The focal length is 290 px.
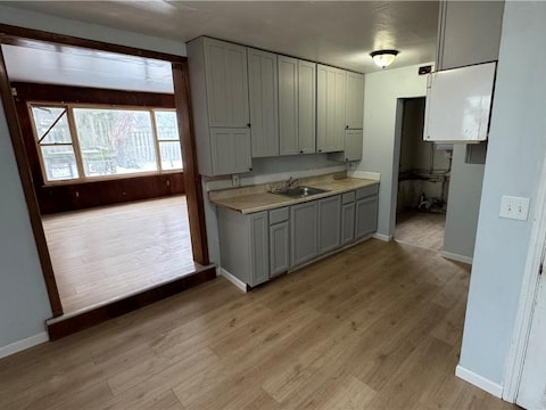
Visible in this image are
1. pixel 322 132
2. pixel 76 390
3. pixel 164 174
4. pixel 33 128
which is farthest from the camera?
pixel 164 174

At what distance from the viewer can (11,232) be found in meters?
2.33

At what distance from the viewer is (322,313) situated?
2.61m

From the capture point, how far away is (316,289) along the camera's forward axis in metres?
3.02

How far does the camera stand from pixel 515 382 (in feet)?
5.14

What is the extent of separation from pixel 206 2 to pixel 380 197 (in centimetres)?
333

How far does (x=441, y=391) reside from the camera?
173 cm

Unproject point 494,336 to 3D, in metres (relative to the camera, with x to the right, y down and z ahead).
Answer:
(1.34, 0.79, 1.64)

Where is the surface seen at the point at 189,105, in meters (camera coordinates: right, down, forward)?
(-0.81, -0.99, 2.99)

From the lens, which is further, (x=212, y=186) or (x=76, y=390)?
(x=212, y=186)

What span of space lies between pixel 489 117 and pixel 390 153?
8.29 feet

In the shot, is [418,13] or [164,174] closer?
[418,13]

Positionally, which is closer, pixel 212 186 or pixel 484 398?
pixel 484 398

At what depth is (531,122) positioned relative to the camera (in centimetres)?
135

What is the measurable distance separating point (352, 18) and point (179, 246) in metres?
3.41

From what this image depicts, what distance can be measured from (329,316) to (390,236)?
220 centimetres

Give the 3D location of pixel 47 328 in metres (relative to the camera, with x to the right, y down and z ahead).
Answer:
(-1.78, 0.99, 2.51)

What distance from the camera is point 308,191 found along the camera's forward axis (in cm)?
377

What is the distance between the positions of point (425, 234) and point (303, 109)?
2.82 m

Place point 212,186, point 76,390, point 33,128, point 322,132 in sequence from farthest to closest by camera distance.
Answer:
point 33,128 → point 322,132 → point 212,186 → point 76,390

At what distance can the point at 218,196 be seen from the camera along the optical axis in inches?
130

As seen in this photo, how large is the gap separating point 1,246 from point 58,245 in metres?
2.50

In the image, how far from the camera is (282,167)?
391 cm
